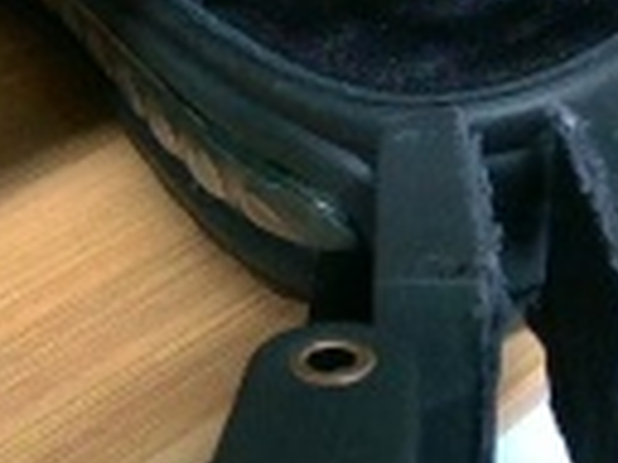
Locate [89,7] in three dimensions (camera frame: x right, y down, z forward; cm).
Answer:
(-2.5, -2.6, 12.3)

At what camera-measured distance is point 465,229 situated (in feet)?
0.259

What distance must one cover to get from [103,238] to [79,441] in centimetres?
2.9

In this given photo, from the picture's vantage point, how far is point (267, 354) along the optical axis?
71 mm

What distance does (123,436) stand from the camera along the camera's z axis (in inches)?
5.11

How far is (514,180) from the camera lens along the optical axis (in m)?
0.097

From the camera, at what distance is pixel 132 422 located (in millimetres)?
131

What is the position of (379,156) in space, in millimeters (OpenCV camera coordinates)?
(6, -7, 91)

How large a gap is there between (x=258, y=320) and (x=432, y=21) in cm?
5.1

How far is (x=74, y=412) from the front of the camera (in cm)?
13.2

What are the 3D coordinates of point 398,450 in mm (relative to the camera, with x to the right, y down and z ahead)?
(5, 13, 62)

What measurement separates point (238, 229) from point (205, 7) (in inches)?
1.00

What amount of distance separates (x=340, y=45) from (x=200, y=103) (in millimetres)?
16

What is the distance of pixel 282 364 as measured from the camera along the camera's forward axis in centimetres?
7.0

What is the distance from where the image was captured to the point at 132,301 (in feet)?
0.461

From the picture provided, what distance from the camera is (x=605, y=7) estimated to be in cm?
10.0

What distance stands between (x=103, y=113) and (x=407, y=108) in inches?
2.96
